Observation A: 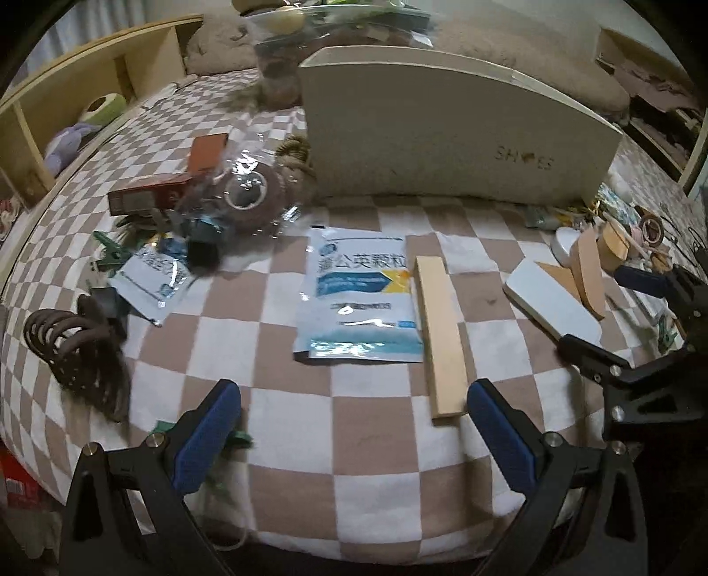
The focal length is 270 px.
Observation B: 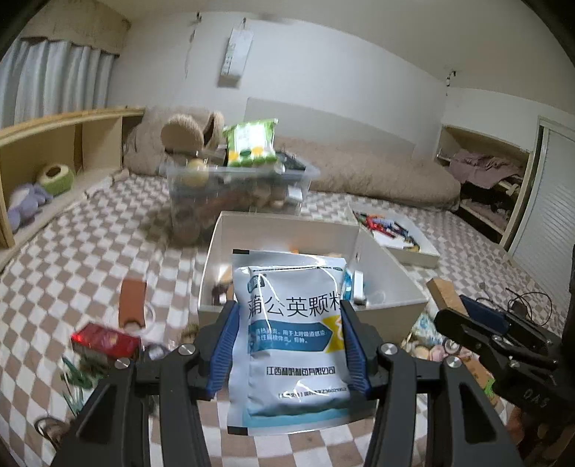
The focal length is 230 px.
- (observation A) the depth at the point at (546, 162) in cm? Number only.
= 17.2
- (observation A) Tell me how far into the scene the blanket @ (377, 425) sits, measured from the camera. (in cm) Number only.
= 11.8
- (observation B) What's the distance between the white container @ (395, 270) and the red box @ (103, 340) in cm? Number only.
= 45.1
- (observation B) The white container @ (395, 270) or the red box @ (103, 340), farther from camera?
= white container
